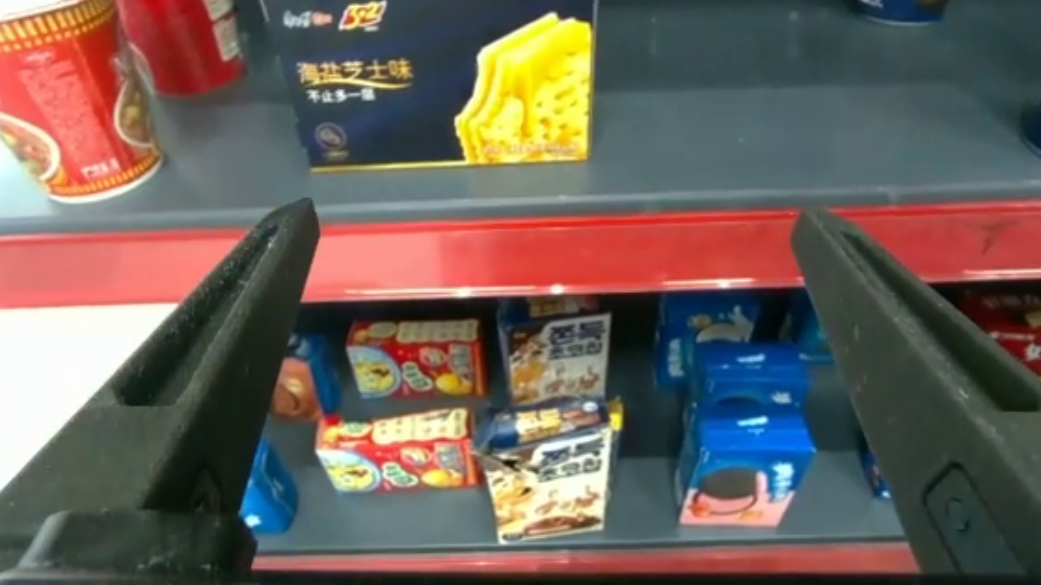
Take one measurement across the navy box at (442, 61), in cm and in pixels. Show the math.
Actual size ≈ 16.7 cm
Edges: (282, 70), (592, 53)
Size in pixels = √((592 − 282)² + (70 − 53)²) = 310 px
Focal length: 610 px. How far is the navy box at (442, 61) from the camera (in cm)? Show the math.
Distance from the camera = focal length × actual size / size in pixels = 610 × 16.7 / 310 = 32.9 cm
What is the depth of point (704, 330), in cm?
66.9
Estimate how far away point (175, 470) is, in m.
0.071
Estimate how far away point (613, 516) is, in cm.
61.6
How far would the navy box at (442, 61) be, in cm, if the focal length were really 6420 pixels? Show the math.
Distance from the camera = focal length × actual size / size in pixels = 6420 × 16.7 / 310 = 345.9 cm
